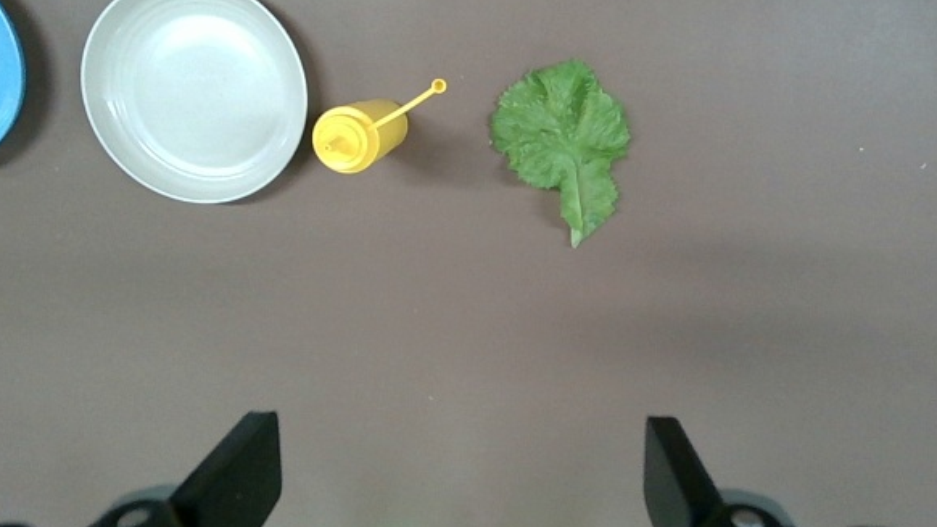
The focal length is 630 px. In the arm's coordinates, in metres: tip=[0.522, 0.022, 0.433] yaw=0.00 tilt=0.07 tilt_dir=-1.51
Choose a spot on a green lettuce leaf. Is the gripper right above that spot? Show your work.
Green lettuce leaf: pixel (561, 129)
Where the gripper would land: (491, 180)
Error right in the picture ≈ 0.064 m
Error up in the picture ≈ 0.048 m
Picture right, in the arm's axes = (cos(yaw), sin(yaw)) = (cos(0.00), sin(0.00)) = (1.000, 0.000)
Picture up, in the arm's axes = (-sin(yaw), cos(yaw)) = (0.000, 1.000)
Move = error right × picture right + error up × picture up = 0.064 × (1.000, 0.000) + 0.048 × (0.000, 1.000) = (0.064, 0.048) m
Target = tip + move = (0.522, 0.022) + (0.064, 0.048) = (0.586, 0.070) m
Length of the move = √(0.064² + 0.048²) = 0.080 m
Lined up (within 0.02 m)? 0.080 ≥ 0.02, so no
